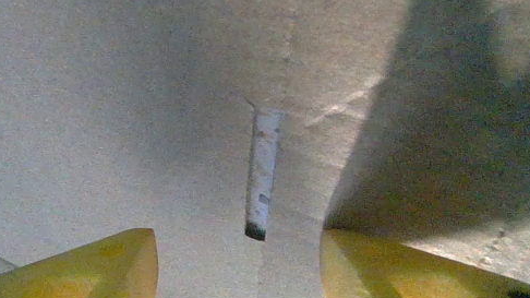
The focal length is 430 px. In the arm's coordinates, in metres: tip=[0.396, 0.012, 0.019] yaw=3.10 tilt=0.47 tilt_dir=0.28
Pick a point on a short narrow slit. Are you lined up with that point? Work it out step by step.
Short narrow slit: pixel (262, 174)
Where the gripper would land: (258, 215)
Offset right in the image ≈ 0.000 m
Offset up in the image ≈ 0.014 m
Image right, in the arm's axes = (cos(yaw), sin(yaw)) = (cos(3.10), sin(3.10)) = (-0.999, 0.042)
Image up, in the arm's axes = (-sin(yaw), cos(yaw)) = (-0.042, -0.999)
Move = offset right * image right + offset up * image up = 0.000 * (-0.999, 0.042) + 0.014 * (-0.042, -0.999) = (-0.001, -0.014) m
New position = tip + move = (0.396, 0.012) + (-0.001, -0.014) = (0.395, -0.002) m
Distance to move = sqrt((-0.001)^2 + (-0.014)^2) = 0.014 m
Lined up (within 0.02 m)? 0.014 < 0.02, so yes
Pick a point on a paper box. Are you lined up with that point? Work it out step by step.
Paper box: pixel (101, 10)
Where the gripper would land: (258, 215)
Offset right in the image ≈ -0.034 m
Offset up in the image ≈ 0.046 m
Image right, in the arm's axes = (cos(yaw), sin(yaw)) = (cos(3.10), sin(3.10)) = (-0.999, 0.042)
Image up, in the arm's axes = (-sin(yaw), cos(yaw)) = (-0.042, -0.999)
Move = offset right * image right + offset up * image up = -0.034 * (-0.999, 0.042) + 0.046 * (-0.042, -0.999) = (0.032, -0.047) m
New position = tip + move = (0.396, 0.012) + (0.032, -0.047) = (0.428, -0.035) m
Distance to move = sqrt(0.032^2 + (-0.047)^2) = 0.057 m
Lined up (within 0.02 m)? 0.057 >= 0.02, so no
